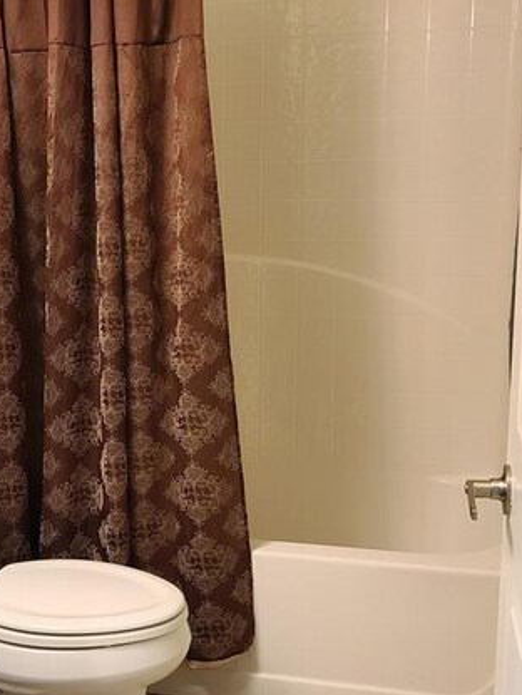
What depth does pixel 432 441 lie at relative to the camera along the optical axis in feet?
9.86

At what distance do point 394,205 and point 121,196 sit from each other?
1.04 m

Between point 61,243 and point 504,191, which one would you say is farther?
point 504,191

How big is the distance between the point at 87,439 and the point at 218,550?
1.33 ft

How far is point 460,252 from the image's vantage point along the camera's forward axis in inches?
114

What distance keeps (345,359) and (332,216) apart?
0.43 meters

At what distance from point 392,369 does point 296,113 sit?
82cm

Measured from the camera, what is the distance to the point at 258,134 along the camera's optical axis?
2.97 meters

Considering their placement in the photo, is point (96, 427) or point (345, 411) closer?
point (96, 427)

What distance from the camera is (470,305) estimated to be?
2.92 meters

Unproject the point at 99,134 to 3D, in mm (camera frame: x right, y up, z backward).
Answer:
(-356, 467, -2131)

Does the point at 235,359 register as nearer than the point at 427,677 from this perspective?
No

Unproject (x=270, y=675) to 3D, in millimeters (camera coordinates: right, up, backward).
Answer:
(21, -817, -2427)

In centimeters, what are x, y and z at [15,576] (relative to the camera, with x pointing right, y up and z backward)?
(-53, -50, -206)

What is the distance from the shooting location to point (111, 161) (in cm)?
215

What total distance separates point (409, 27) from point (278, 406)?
1.17m

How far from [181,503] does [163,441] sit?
151 mm

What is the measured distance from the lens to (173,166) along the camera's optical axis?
217 centimetres

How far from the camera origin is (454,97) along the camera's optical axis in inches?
112

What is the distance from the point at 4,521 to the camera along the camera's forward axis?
2.30 meters

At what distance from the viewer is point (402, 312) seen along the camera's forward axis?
2.98 meters
